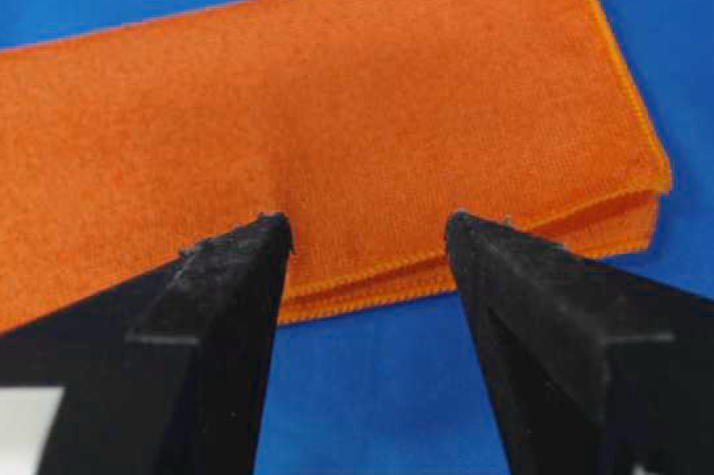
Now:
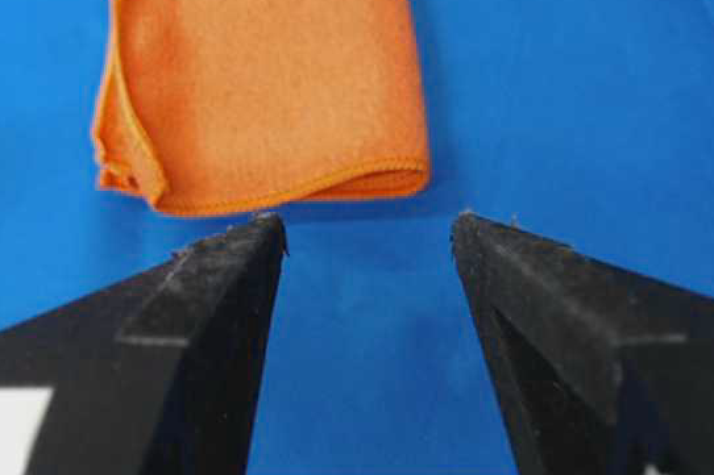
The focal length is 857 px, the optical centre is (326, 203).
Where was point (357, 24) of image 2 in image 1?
[214, 102]
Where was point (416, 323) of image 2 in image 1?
[320, 466]
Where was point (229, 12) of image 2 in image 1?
[69, 106]
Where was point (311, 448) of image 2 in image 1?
out of view
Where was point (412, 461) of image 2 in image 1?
out of view
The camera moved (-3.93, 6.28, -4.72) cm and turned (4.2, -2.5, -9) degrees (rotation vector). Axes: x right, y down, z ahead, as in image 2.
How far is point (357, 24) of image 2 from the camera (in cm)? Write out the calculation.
Match in image 1: (214, 102)
Lens distortion: small
Without the rotation = (214, 102) rotated by (-4.2, 2.5, 9) degrees = (264, 152)
Parallax in y = 152 − 24 = 128 px
Pixels from centre = 152 − 203 = -51 px
Depth = (focal length × move down − pixels from centre × move ahead) ÷ parallax = (857 × 6.28 − (-51) × (-4.72)) ÷ 128 = (5381.96 − 240.72) ÷ 128 = 5141.24 ÷ 128 = 40.2 cm
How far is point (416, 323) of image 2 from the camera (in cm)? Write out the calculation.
Match in image 1: (320, 466)
Lens distortion: small
Without the rotation = (320, 466) rotated by (-4.2, 2.5, 9) degrees = (310, 535)
Parallax in y = 535 − 323 = 212 px
Pixels from centre = 535 − 203 = 332 px
Depth = (focal length × move down − pixels from centre × move ahead) ÷ parallax = (857 × 6.28 − 332 × (-4.72)) ÷ 212 = (5381.96 − (-1567.04)) ÷ 212 = 6949 ÷ 212 = 32.8 cm
